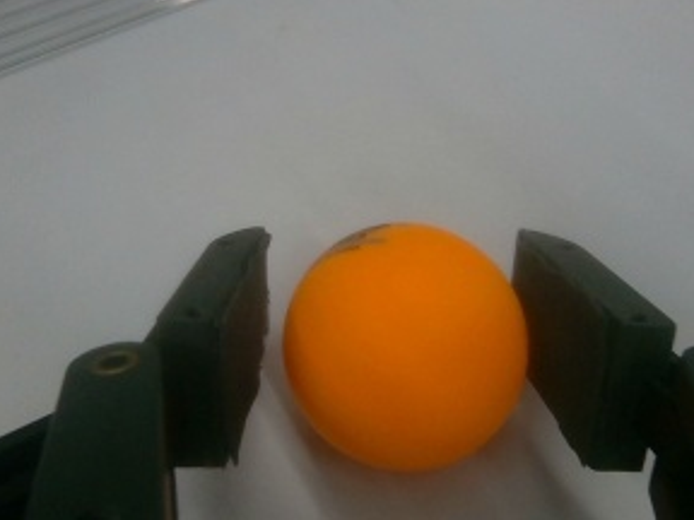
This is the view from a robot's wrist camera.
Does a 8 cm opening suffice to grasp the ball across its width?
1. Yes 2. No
1
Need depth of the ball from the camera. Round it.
7 cm
